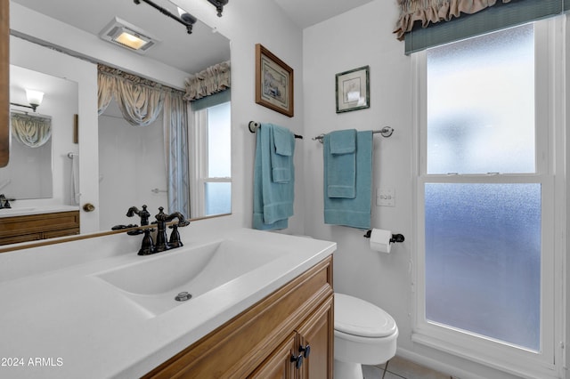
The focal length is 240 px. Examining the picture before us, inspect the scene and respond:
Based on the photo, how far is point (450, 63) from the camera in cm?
144

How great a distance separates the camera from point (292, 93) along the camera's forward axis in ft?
5.94

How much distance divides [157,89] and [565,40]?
6.25 ft

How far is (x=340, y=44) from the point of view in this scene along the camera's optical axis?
179 centimetres

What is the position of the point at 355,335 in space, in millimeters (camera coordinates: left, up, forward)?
(-331, -684, 1124)

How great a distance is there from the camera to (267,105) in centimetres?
155

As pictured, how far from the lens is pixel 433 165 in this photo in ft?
4.88

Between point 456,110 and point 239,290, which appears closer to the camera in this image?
point 239,290

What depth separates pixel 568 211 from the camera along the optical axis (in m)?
1.16

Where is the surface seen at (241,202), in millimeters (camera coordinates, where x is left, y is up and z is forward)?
(249, -75, 1389)

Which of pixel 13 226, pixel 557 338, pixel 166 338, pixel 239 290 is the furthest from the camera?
pixel 557 338

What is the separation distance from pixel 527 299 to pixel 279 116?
1765 millimetres

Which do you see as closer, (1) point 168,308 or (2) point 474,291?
(1) point 168,308

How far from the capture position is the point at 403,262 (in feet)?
5.12

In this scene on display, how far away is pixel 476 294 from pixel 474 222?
41cm

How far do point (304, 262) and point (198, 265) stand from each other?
1.42 feet

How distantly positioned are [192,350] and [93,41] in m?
1.00

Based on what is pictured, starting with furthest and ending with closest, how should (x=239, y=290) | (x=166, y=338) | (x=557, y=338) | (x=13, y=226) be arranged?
(x=557, y=338)
(x=13, y=226)
(x=239, y=290)
(x=166, y=338)

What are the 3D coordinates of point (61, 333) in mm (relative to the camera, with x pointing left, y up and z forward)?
(366, -236, 395)

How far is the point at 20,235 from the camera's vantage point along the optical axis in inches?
26.7

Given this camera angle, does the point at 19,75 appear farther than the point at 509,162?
No

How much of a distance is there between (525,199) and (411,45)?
42.0 inches

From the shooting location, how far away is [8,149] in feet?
1.38
